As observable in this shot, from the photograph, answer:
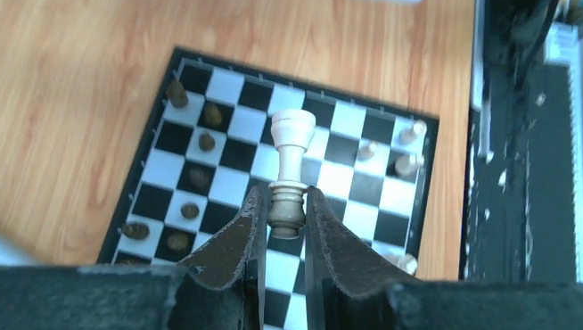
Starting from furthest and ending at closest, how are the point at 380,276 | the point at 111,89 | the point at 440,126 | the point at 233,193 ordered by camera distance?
the point at 440,126
the point at 111,89
the point at 233,193
the point at 380,276

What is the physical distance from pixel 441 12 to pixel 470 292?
48.0cm

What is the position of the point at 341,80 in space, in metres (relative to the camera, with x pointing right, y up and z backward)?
(0.054, 0.091, -0.413)

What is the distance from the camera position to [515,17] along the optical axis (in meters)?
0.437

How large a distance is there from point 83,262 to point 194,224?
0.354ft

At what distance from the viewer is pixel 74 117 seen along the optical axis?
0.378m

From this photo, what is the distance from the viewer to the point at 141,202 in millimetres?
353

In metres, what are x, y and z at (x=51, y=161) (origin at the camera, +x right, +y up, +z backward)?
(-0.230, 0.003, -0.367)

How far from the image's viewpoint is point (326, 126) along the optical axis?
1.262ft

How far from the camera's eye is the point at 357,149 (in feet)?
1.255

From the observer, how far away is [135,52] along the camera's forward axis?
0.397 m

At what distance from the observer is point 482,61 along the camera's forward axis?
0.436m

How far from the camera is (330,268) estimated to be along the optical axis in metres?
0.076

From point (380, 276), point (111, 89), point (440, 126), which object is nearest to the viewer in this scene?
point (380, 276)

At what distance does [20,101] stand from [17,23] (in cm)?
8.6

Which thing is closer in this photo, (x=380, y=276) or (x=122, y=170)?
(x=380, y=276)

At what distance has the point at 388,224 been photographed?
37.1cm

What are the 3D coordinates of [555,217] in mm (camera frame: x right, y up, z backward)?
(278, -55, -404)

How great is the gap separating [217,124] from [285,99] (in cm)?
7.2

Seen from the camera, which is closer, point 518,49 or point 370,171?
point 370,171

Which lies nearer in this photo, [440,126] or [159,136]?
[159,136]

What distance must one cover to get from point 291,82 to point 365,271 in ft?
1.095

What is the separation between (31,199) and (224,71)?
21.7 cm
